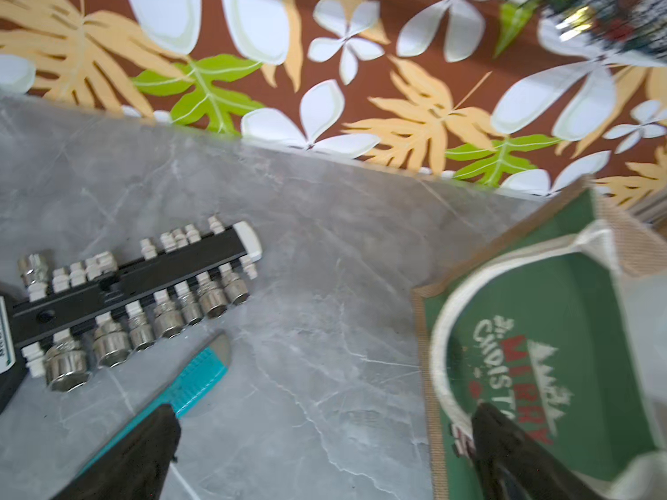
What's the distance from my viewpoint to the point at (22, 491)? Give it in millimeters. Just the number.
229
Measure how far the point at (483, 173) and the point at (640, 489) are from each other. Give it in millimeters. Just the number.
523
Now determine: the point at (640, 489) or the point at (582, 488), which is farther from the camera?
point at (640, 489)
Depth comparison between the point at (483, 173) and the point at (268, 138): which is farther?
point at (483, 173)
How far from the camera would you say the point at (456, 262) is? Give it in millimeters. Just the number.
469
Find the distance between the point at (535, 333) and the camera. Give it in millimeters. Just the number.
240
